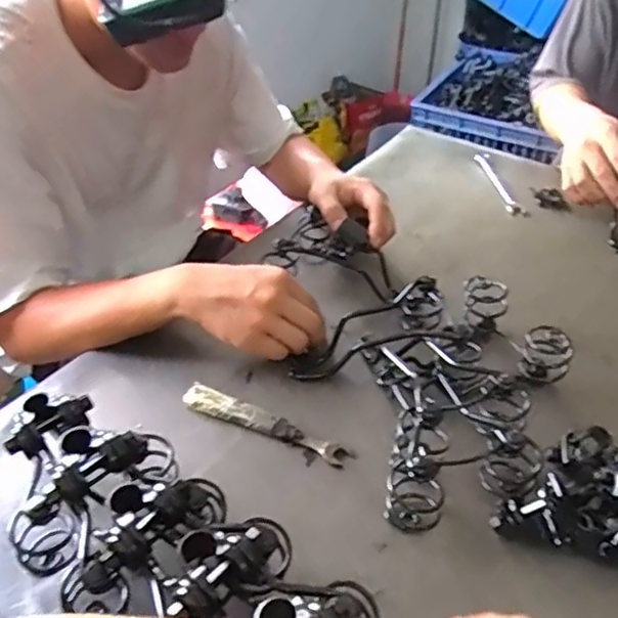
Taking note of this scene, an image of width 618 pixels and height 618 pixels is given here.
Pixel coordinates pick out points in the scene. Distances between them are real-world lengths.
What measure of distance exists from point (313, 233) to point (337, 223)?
8.0 centimetres

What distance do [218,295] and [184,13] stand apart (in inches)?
9.80

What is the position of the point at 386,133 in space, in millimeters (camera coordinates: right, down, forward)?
(139, -316, 1117)

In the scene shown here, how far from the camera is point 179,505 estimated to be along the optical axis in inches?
17.12

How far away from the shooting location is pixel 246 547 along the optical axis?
0.403 m

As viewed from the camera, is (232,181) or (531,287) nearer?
(531,287)

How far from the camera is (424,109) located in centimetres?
212.6

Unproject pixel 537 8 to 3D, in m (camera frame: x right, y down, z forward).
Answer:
(0.910, -1.195, 2.464)

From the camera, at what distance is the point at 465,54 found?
228.9 cm

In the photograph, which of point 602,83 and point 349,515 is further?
point 602,83

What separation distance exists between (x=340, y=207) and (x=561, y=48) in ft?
2.021

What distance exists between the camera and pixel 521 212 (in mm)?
871

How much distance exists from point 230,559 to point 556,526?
260mm

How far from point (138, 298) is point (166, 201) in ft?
1.279

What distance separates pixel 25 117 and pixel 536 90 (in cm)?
86.5

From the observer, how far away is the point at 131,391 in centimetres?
61.4

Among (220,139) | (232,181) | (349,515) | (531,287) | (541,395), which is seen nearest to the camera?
(349,515)

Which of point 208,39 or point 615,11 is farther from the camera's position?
point 615,11

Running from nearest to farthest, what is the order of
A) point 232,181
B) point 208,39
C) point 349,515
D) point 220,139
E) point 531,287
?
point 349,515 < point 531,287 < point 208,39 < point 220,139 < point 232,181

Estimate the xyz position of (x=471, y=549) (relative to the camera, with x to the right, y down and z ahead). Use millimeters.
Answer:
(128, 190, 487)

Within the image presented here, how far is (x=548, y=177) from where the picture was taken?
36.64 inches

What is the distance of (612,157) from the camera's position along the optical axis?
796mm
